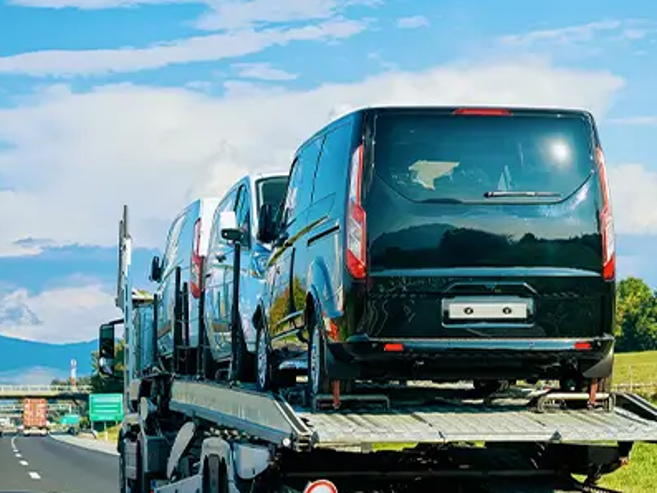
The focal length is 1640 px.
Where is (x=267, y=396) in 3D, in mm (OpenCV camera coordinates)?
(-423, 1036, 11376)

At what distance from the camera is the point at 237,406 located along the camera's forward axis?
12585 mm

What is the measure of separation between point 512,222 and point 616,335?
1119 millimetres

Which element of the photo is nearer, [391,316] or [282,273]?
[391,316]

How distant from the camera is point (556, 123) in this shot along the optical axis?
37.3 feet

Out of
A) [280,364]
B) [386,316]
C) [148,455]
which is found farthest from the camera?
[148,455]

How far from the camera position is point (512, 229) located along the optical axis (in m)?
11.1

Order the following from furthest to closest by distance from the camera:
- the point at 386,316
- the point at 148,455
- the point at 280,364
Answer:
the point at 148,455, the point at 280,364, the point at 386,316

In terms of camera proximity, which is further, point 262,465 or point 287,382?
point 287,382

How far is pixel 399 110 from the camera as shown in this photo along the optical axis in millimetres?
11206

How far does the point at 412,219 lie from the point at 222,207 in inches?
250

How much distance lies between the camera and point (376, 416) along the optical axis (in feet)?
36.4

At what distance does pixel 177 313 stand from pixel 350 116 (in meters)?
8.11

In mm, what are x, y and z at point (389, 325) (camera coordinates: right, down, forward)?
(412, 529, 11045)

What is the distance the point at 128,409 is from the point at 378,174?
11.8m

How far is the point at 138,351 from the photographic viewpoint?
22.9 m

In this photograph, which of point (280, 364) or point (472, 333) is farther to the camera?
point (280, 364)

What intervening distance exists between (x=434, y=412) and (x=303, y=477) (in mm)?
1096

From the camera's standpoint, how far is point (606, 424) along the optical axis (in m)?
11.2

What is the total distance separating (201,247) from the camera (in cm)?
1798

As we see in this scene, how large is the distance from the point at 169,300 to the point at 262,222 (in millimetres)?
6811

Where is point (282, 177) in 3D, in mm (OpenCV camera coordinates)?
(-449, -665, 15920)

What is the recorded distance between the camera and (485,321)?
11.1m
